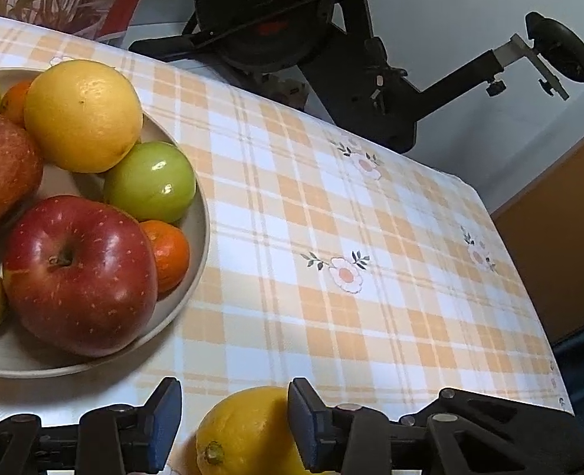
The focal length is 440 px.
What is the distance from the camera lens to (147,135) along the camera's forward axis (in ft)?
0.845

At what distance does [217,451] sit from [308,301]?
5.81 inches

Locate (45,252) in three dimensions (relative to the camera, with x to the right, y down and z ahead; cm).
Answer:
(-8.8, 0.4, 14.0)

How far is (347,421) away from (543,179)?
837 millimetres

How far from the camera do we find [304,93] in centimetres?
143.6

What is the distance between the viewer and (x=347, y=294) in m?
0.311

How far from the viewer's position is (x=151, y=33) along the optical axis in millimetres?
1334

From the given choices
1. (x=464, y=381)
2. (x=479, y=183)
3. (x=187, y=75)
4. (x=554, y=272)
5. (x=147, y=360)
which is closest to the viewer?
(x=147, y=360)

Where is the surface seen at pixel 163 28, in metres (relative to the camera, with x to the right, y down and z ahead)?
(-0.429, -0.756, 1.393)

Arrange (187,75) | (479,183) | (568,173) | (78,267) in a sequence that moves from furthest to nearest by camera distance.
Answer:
(479,183)
(568,173)
(187,75)
(78,267)

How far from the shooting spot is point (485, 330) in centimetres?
40.1

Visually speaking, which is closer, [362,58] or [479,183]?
[362,58]

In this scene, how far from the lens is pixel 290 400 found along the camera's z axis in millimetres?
146

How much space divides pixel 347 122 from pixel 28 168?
3.877ft

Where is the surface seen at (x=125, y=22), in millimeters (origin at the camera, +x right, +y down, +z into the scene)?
(-362, -509, 880)

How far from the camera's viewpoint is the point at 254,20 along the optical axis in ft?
3.997

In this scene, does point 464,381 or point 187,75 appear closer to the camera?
point 464,381

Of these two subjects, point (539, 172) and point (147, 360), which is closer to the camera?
point (147, 360)

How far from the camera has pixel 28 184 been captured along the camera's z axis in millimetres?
162

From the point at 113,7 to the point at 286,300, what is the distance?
0.820 m

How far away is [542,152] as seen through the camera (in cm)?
121.0

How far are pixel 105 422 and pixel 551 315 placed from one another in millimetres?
969

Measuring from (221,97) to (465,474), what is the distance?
1.206 ft
